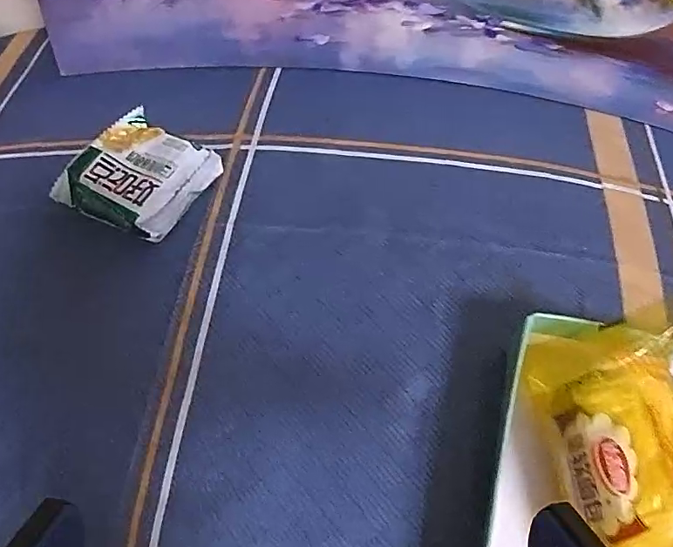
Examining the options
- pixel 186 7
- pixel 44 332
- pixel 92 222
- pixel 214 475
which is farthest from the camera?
pixel 186 7

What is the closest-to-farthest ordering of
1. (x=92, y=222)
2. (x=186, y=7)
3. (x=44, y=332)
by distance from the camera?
(x=44, y=332) → (x=92, y=222) → (x=186, y=7)

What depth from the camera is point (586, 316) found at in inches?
9.02

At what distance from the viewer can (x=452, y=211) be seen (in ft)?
0.85

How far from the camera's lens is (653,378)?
0.551ft

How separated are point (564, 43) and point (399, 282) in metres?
0.18

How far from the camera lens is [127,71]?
328 mm

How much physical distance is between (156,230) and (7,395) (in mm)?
106

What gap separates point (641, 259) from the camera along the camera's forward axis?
0.25 metres

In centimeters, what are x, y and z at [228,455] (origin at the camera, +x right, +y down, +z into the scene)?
(-4.2, 7.1, 19.9)

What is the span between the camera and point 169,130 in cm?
29.4

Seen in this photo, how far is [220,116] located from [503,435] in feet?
0.76

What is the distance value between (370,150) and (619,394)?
0.577 feet

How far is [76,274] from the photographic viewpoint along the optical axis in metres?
0.24

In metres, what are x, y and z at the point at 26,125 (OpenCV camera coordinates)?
(-0.204, -0.106, 0.307)

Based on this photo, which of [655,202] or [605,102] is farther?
[605,102]

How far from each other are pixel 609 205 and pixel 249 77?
22.3cm

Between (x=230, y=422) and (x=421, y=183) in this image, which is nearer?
(x=230, y=422)

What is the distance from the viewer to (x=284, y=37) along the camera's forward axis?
0.30m

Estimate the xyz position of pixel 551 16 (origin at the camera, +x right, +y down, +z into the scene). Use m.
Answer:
(0.123, -0.150, 0.264)

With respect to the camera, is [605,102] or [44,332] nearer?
[44,332]

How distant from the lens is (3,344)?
225 mm

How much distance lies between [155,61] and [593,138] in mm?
278
